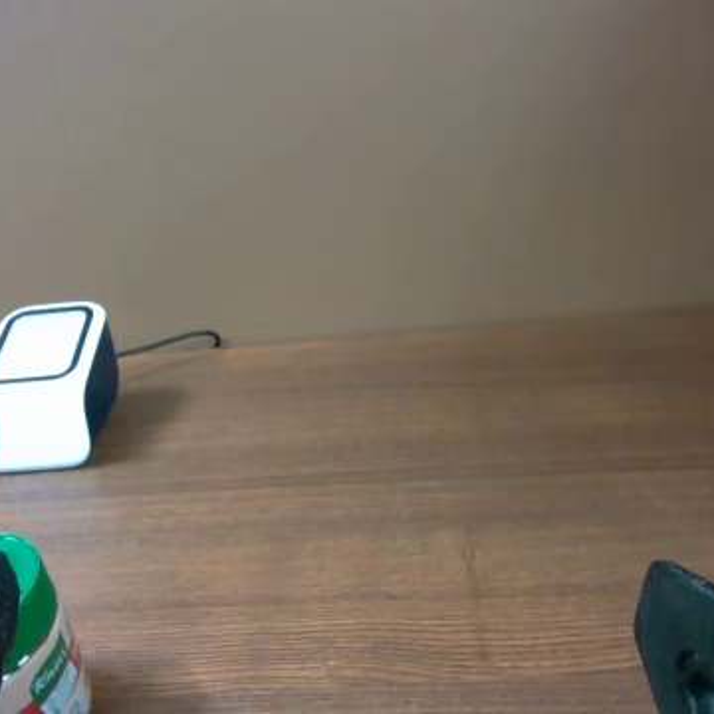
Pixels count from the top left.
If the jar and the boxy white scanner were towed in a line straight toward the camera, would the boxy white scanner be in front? no
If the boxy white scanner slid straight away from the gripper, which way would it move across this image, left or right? left
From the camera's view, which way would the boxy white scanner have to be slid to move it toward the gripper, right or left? right
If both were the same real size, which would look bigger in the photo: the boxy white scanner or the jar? the jar
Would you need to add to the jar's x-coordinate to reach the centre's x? yes
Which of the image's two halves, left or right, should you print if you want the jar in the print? left
